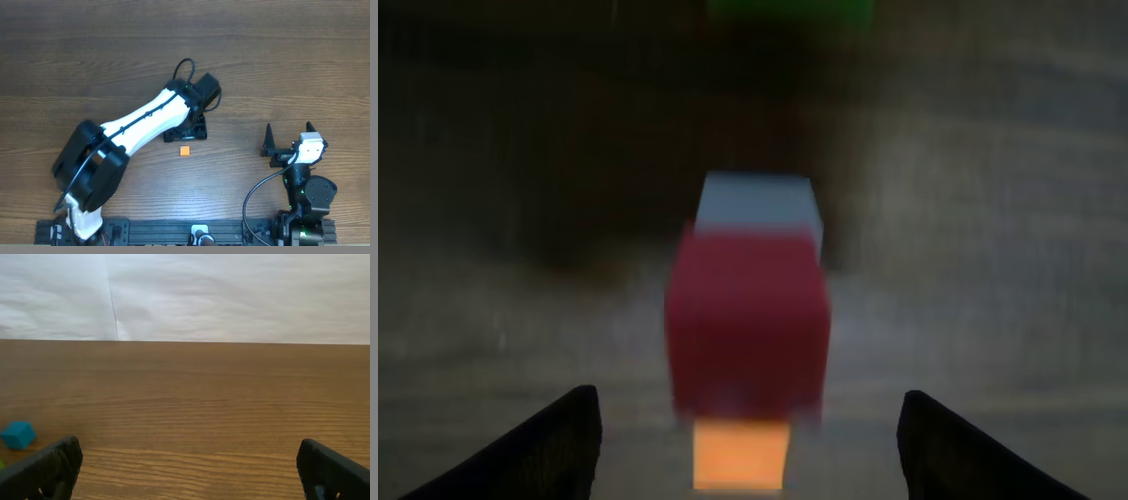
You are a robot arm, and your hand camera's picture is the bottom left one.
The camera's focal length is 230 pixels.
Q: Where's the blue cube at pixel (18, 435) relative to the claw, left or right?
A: left
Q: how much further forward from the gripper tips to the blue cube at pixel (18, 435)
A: 16.1 cm
